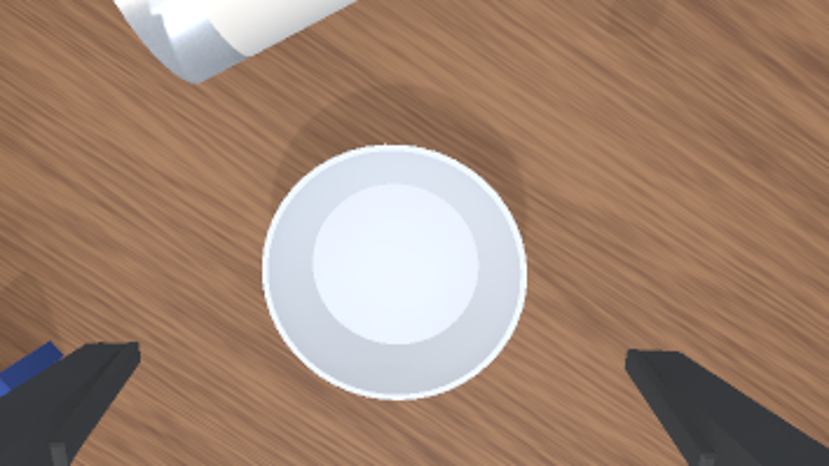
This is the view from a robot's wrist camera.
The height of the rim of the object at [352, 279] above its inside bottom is 1.1 centimetres.
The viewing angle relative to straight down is 13°.
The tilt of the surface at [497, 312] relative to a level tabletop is 48°.
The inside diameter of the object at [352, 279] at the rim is 6.8 centimetres.
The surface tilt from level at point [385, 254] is 0°.
